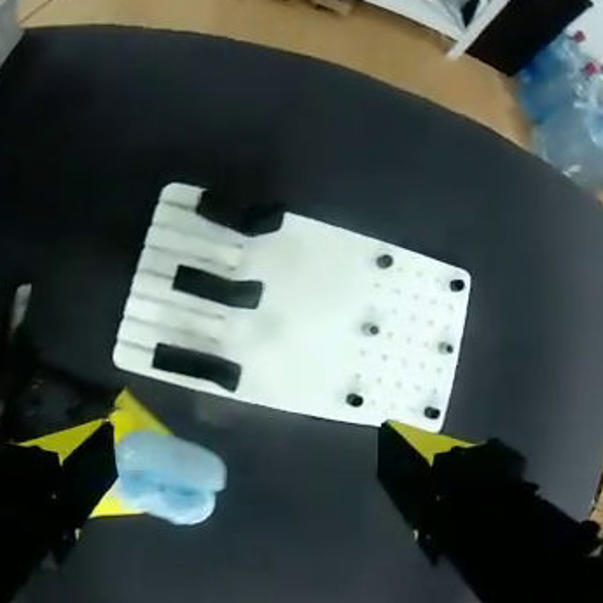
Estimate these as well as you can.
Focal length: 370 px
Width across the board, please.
160mm
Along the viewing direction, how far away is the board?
300mm
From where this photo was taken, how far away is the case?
139mm
